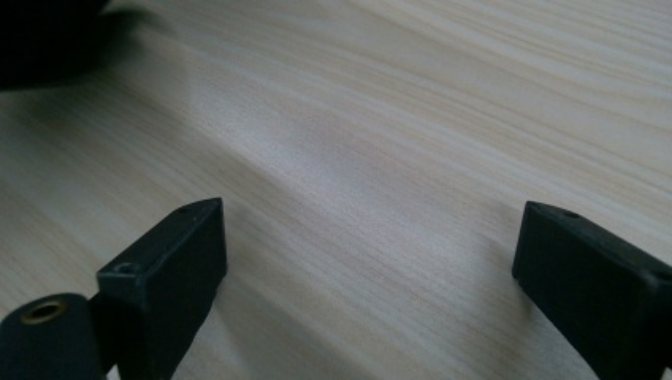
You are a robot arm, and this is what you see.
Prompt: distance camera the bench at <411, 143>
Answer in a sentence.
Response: I'd estimate 12.3cm.

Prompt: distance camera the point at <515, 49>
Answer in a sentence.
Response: I'd estimate 14.6cm.

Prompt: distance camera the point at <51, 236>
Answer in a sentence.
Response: I'd estimate 10.6cm.

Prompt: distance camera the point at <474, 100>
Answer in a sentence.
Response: I'd estimate 13.3cm.

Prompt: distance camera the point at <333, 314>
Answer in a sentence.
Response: I'd estimate 9.6cm.

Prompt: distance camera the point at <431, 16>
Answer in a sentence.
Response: I'd estimate 15.6cm.

